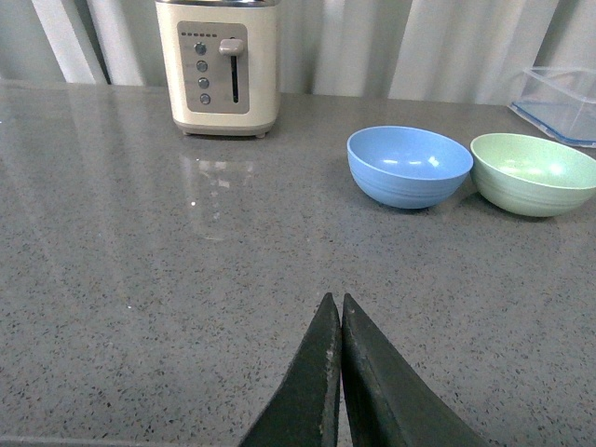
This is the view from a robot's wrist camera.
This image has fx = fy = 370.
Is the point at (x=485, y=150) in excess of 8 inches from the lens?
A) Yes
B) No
A)

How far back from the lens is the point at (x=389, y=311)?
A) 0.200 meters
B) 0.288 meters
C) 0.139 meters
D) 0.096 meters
B)

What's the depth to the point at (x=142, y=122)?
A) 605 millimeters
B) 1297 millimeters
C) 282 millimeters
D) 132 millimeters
A)

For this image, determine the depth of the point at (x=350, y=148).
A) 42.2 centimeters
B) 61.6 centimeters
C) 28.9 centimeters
A)

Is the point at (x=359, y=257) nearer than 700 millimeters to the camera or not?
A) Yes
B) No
A)

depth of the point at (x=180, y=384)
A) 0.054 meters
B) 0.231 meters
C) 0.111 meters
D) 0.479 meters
B)

